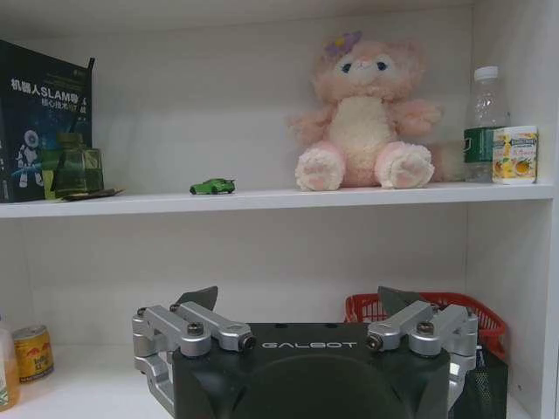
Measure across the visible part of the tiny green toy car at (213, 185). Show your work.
Real size ≈ 7.5 cm
Edge pixels: (190, 187), (234, 185)
Size in pixels = √((234 − 190)² + (187 − 185)²) = 44 px
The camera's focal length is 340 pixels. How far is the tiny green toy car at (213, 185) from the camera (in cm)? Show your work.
Distance from the camera = focal length × real size ÷ size in pixels = 340 × 7.5 ÷ 44 = 58.0 cm
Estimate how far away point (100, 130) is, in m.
0.72
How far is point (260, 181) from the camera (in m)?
0.70
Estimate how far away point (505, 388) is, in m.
0.46
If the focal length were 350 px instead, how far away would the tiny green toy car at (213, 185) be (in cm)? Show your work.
Distance from the camera = focal length × real size ÷ size in pixels = 350 × 7.5 ÷ 44 = 59.7 cm
